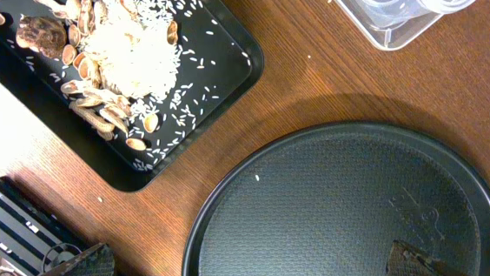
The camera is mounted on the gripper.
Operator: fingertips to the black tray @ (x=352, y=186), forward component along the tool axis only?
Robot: 19.6 centimeters
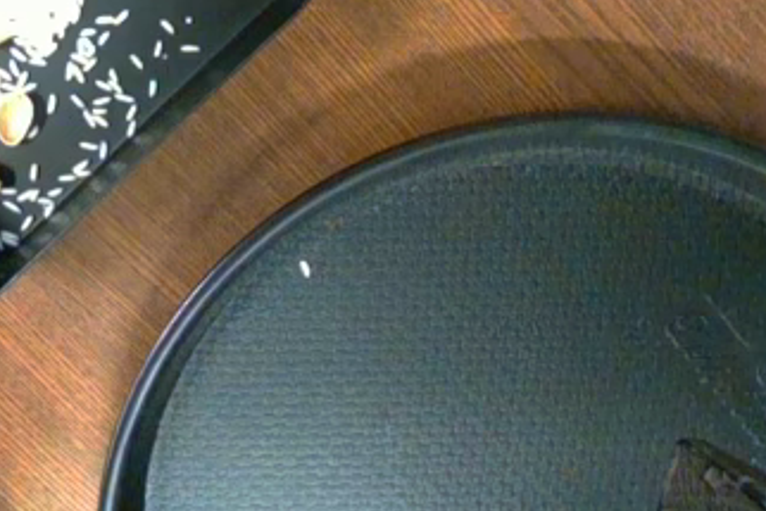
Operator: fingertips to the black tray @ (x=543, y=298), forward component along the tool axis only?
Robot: 19.6 centimeters
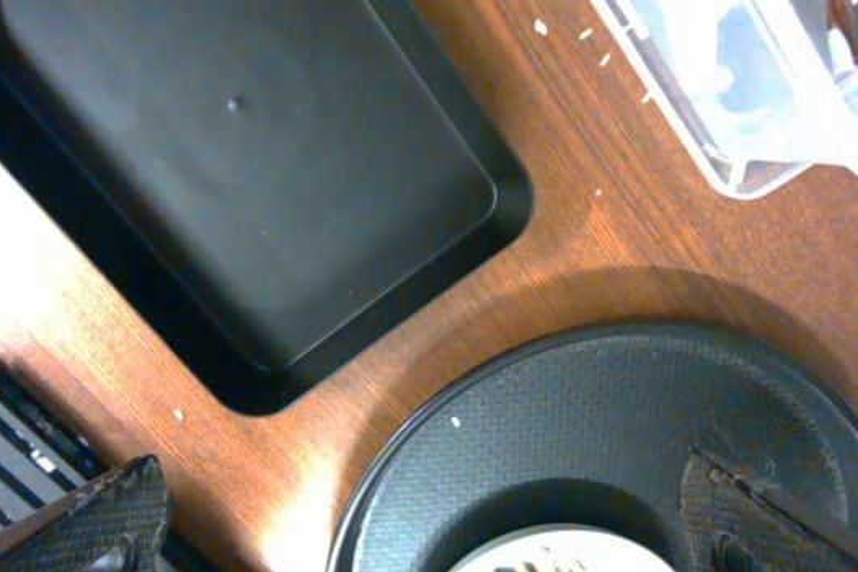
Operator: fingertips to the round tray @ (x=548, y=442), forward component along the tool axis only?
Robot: 18.2 centimeters
